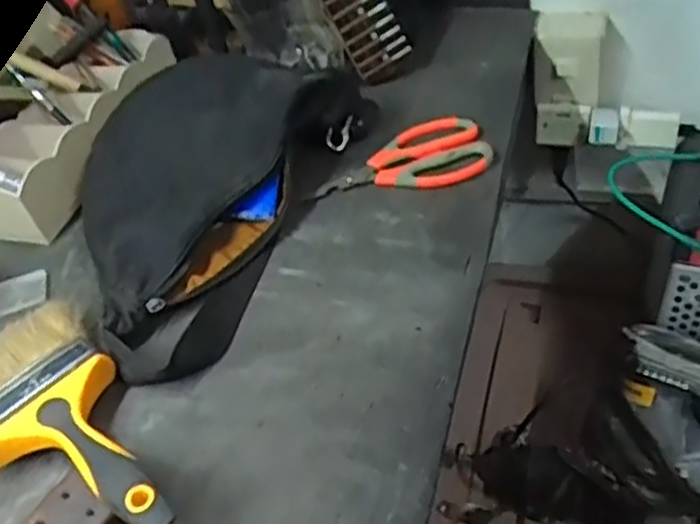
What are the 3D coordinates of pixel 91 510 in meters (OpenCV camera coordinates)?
(-0.151, 0.145, 0.430)

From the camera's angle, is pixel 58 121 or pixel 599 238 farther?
pixel 599 238

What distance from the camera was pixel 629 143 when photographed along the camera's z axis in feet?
2.653

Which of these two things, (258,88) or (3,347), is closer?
(3,347)

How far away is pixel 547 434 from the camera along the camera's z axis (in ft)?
2.637

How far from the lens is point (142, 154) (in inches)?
23.85

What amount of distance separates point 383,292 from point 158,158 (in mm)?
221

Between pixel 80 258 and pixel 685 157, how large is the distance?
612mm

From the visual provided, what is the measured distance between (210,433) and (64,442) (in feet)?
0.291

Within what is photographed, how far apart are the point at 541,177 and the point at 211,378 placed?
56.8cm

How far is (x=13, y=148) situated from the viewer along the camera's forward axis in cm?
75.5

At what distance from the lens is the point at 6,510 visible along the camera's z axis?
0.468m

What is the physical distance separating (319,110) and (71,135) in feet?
0.736

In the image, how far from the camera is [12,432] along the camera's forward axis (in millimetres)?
463

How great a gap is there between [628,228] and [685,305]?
0.199m

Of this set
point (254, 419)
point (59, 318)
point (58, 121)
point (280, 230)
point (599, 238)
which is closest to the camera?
point (254, 419)

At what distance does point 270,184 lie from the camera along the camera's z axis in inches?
24.45

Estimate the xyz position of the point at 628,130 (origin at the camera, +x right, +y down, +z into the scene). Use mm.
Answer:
(301, -142, 796)

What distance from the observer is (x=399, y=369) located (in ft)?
1.614

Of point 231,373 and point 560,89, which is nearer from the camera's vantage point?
point 231,373

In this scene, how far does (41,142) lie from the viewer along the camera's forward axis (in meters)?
0.749

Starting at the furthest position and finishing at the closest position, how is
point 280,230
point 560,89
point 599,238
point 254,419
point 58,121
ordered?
1. point 599,238
2. point 560,89
3. point 58,121
4. point 280,230
5. point 254,419

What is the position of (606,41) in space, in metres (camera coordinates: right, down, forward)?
(0.302, -0.260, 0.869)
